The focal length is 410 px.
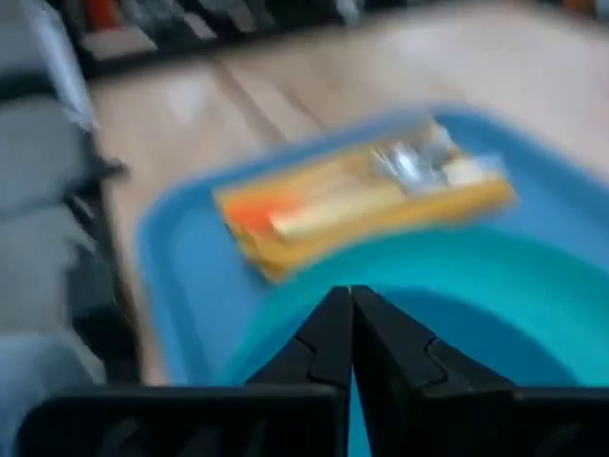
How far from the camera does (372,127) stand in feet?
1.48

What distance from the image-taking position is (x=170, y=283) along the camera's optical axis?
1.022 ft

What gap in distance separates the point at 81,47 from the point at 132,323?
42.7cm

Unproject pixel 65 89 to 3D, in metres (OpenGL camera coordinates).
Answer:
(-0.288, 0.167, -0.493)

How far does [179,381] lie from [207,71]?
0.51 m

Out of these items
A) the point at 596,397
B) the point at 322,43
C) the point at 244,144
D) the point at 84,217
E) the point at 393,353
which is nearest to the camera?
the point at 596,397

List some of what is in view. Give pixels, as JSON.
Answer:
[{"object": "bowl", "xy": [458, 284]}]

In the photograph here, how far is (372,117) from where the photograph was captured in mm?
516

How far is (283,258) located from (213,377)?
10.1cm

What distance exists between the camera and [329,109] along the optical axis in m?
0.53

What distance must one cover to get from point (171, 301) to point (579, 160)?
433 mm

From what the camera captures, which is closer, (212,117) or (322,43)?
(212,117)

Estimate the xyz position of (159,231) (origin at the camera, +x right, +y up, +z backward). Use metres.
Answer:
(-0.122, -0.003, -0.344)

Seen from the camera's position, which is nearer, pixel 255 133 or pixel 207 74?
pixel 255 133

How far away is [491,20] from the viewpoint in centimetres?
81.3

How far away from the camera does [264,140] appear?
47.7 centimetres

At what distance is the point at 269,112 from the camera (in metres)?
0.53

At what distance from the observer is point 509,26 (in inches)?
30.92
